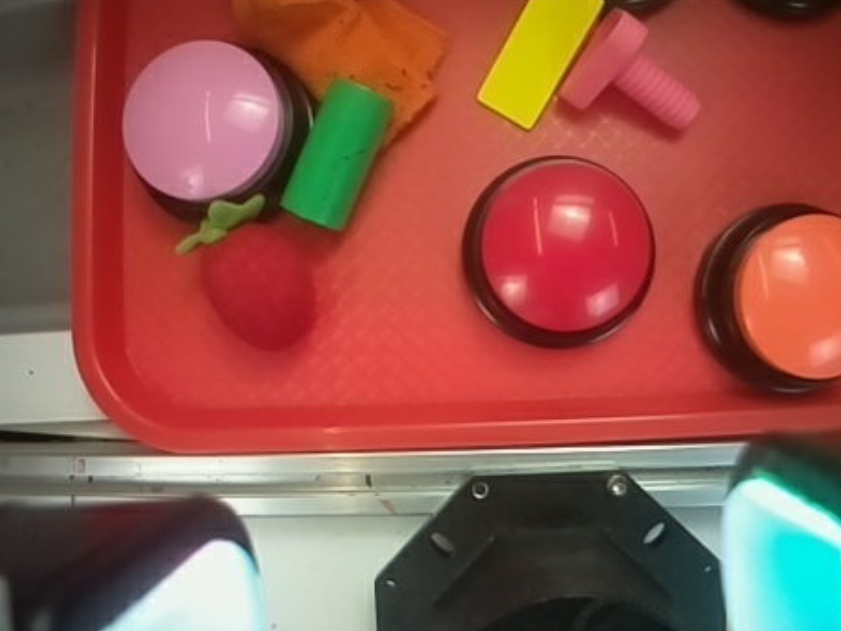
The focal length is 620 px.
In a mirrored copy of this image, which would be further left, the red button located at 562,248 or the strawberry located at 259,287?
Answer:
The red button.
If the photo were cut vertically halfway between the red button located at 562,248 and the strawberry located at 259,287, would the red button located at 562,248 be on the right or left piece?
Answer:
Right.
